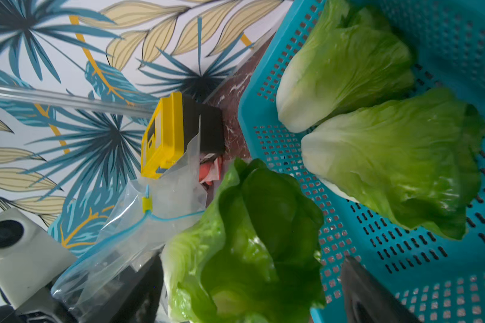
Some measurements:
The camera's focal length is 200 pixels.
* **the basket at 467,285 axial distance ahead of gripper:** 2.1 inches.
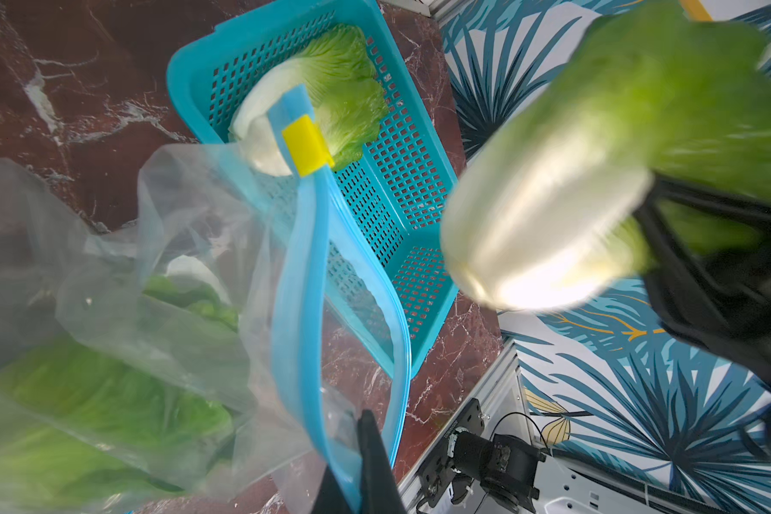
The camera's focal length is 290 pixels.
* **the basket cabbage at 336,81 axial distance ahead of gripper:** 11.4 inches.
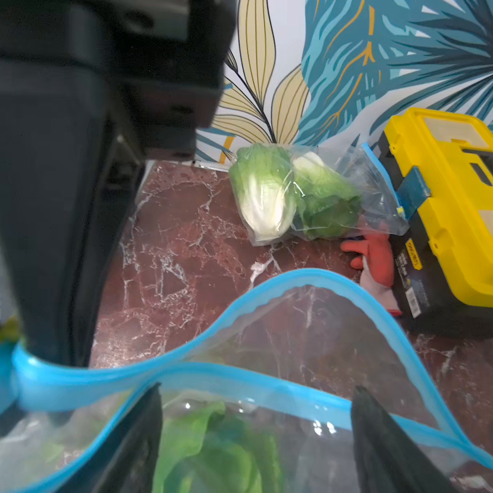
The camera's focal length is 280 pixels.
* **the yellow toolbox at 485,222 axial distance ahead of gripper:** 10.2 inches.
